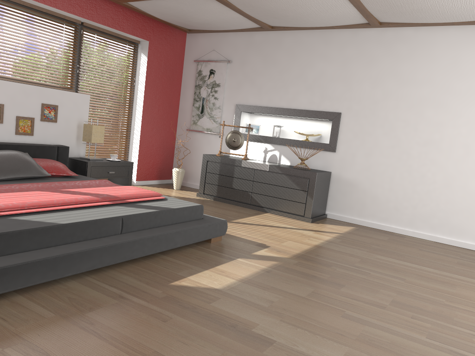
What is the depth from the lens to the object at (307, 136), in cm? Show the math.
Edge pixels: (293, 131), (321, 134)
Actual size across the view ≈ 37.7 cm
Size in pixels = sqrt((321 - 293)^2 + (134 - 131)^2) = 28 px
Focal length ≈ 410 px
Distance from the camera = focal length * actual size / size in pixels = 410 * 37.7 / 28 = 552.0 cm
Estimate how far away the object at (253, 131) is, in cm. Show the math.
Edge pixels: (245, 129), (259, 129)
Actual size across the view ≈ 20.9 cm
Size in pixels = 259 - 245 = 14 px
Distance from the camera = focal length * actual size / size in pixels = 410 * 20.9 / 14 = 612.1 cm
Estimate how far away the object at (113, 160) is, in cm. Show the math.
Edge pixels: (106, 159), (121, 160)
Actual size across the view ≈ 19.2 cm
Size in pixels = sqrt((121 - 106)^2 + (160 - 159)^2) = 15 px
Distance from the camera = focal length * actual size / size in pixels = 410 * 19.2 / 15 = 524.8 cm
